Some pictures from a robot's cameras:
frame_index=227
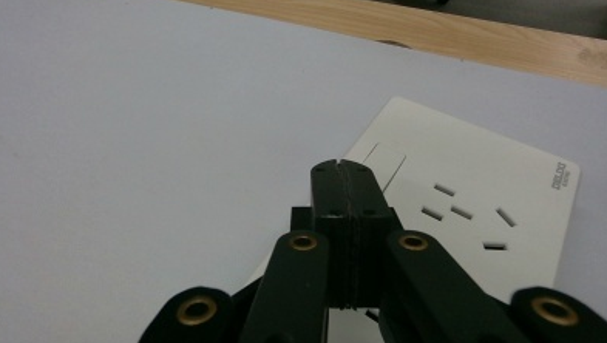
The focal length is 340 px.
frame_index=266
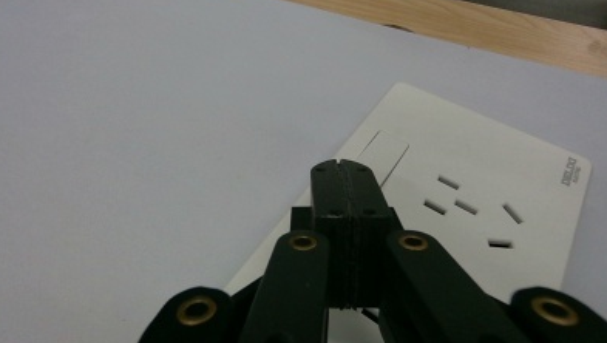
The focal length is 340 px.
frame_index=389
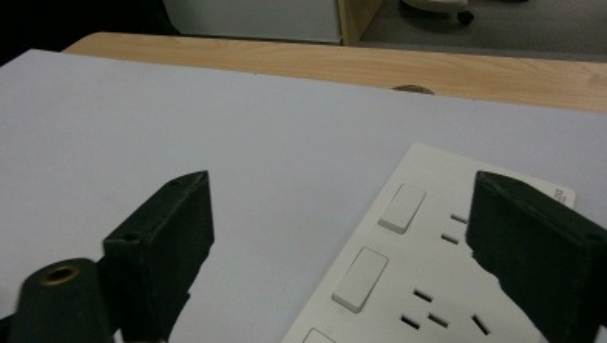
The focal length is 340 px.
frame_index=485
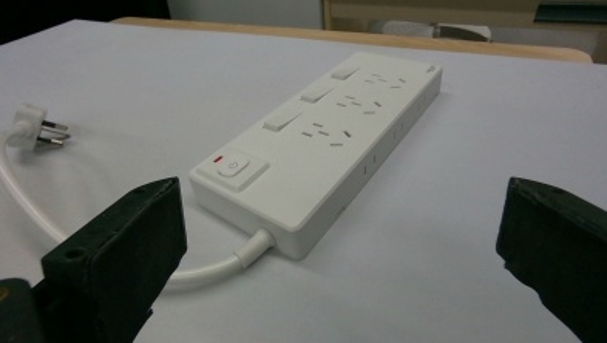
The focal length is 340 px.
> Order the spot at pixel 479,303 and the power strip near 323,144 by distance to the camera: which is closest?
The spot at pixel 479,303, by the look of it.
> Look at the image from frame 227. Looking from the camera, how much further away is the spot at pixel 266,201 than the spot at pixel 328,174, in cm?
The spot at pixel 266,201 is 6.3 cm farther back.
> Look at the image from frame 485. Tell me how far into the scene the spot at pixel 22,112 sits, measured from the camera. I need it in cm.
Looks like 26.5 cm.
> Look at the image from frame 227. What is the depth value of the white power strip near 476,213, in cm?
Estimated at 12.4 cm.
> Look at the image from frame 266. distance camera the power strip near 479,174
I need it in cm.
Around 12.6 cm.
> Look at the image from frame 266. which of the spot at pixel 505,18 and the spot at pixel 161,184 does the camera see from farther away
Farther: the spot at pixel 505,18
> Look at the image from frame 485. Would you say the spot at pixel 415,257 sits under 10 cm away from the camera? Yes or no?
No
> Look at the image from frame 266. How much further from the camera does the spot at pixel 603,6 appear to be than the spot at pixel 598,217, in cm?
It's 123.1 cm farther away.
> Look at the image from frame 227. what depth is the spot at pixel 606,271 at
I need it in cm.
It's 13.3 cm away.
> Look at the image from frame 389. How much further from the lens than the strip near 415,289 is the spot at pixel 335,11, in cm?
117.4 cm more distance.
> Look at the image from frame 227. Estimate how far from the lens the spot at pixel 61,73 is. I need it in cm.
Roughly 23.4 cm.
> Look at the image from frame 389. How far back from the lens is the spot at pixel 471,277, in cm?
Maybe 14.4 cm.
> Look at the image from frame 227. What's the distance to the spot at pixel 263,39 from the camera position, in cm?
Estimated at 24.8 cm.
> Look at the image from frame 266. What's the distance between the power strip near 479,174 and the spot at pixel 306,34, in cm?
That's roughly 14.9 cm.
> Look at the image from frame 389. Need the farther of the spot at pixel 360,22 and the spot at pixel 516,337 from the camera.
Probably the spot at pixel 360,22.
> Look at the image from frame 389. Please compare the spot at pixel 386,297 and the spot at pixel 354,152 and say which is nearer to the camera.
The nearer one is the spot at pixel 386,297.
